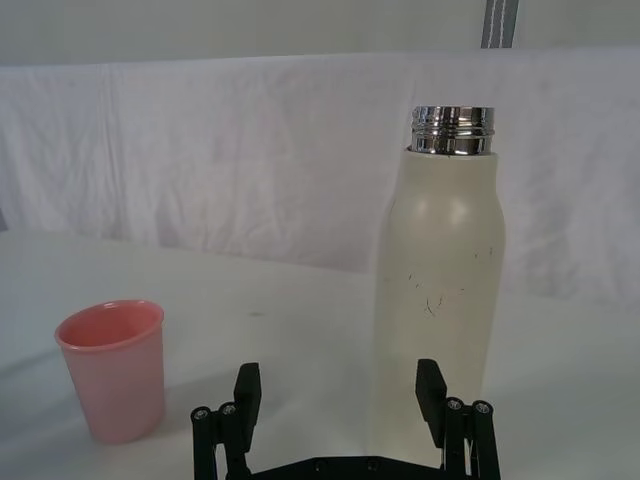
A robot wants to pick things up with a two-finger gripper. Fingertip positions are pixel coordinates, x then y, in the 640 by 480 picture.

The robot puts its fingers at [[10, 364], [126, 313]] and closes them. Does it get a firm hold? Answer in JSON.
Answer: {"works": false, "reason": "misses"}

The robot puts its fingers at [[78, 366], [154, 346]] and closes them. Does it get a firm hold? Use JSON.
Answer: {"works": false, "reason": "too_narrow"}

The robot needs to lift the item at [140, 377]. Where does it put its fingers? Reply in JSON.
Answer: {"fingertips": [[44, 376], [181, 339]]}

